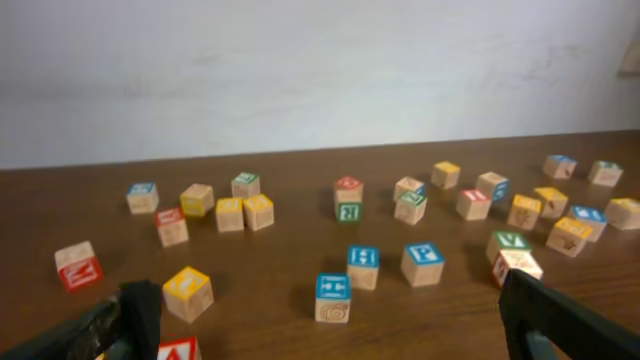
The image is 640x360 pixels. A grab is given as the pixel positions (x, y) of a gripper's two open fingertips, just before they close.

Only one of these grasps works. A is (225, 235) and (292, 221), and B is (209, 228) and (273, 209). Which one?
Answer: B

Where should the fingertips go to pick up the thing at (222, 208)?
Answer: [[213, 221], [278, 214]]

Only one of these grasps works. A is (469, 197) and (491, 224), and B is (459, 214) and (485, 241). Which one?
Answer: A

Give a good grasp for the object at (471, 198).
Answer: [[449, 203], [495, 215]]

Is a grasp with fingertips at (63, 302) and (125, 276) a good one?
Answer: No

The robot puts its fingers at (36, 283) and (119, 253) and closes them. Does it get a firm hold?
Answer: Yes

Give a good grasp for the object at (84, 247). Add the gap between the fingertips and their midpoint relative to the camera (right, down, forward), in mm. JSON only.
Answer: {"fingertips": [[50, 283], [110, 261]], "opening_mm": 53, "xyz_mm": [-249, 96, 336]}

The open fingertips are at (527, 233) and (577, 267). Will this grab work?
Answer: No

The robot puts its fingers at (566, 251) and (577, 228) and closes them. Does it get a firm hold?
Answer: No

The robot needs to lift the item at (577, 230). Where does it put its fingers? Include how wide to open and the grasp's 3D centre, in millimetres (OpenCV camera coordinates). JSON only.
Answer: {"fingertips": [[535, 229], [601, 257]], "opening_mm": 69, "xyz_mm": [301, 76, 393]}

